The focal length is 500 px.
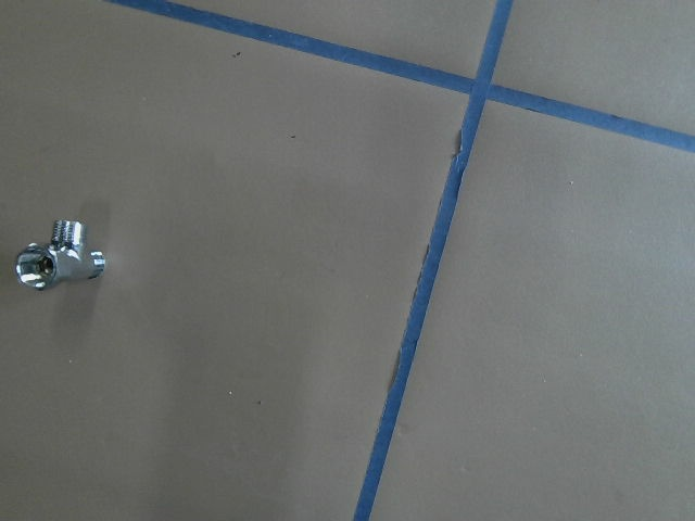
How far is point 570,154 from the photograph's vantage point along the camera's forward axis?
0.325 metres

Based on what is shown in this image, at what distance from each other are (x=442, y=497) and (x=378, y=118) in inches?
10.01

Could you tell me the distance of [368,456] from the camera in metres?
0.334

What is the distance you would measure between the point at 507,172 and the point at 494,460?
0.191m

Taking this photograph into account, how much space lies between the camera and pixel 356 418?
13.14 inches

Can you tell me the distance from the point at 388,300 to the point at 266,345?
0.086 m

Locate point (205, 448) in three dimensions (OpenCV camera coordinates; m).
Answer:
(-0.096, 0.128, 0.337)

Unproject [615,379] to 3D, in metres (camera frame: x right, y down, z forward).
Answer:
(0.175, 0.079, 0.329)

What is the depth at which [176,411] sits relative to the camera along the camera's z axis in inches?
13.26

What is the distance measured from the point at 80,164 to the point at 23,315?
10.9 cm

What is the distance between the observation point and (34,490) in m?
0.341

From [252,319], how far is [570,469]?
0.763 feet

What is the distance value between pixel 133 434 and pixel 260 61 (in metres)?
0.263

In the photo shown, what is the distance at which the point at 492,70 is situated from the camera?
0.325 metres

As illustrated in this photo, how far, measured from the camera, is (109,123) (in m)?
0.333

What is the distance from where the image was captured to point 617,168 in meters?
0.325

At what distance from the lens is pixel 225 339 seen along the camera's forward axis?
335mm

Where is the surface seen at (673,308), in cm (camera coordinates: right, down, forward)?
(21.2, 3.3, 32.7)
